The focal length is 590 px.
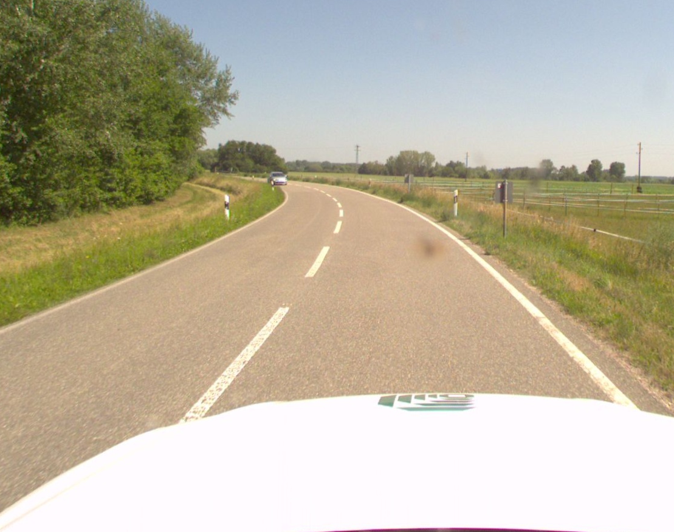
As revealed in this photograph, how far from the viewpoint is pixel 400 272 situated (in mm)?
9109

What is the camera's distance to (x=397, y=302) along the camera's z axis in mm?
7132

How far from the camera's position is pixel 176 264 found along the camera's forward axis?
1128 centimetres

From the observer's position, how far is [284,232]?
16607 mm

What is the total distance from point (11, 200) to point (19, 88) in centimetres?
482

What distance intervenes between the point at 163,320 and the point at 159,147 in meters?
36.2

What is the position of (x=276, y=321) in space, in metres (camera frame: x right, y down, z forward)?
(-0.58, 0.55, 6.55)

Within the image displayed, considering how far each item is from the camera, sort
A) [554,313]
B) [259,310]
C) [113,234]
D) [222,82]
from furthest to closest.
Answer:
[222,82]
[113,234]
[259,310]
[554,313]

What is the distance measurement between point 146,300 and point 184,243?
238 inches

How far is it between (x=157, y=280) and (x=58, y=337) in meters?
3.11

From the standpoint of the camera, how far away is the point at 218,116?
53321 mm

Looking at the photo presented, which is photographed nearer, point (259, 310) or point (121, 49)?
point (259, 310)

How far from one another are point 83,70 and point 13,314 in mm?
18056

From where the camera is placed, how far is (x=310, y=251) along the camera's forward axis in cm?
1206

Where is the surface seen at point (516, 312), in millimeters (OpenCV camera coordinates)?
(1943, 491, 6233)

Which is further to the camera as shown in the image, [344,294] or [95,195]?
[95,195]

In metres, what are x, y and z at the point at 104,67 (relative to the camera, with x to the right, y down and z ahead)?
(-10.34, -8.95, 27.37)

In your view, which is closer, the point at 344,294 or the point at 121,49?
the point at 344,294

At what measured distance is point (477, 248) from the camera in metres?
11.6

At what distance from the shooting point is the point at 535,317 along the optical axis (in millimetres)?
6027

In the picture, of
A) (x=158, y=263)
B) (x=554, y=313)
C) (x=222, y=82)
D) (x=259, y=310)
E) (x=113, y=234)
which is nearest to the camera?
(x=554, y=313)

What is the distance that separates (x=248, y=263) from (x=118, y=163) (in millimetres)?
24478

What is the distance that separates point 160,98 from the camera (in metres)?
42.8
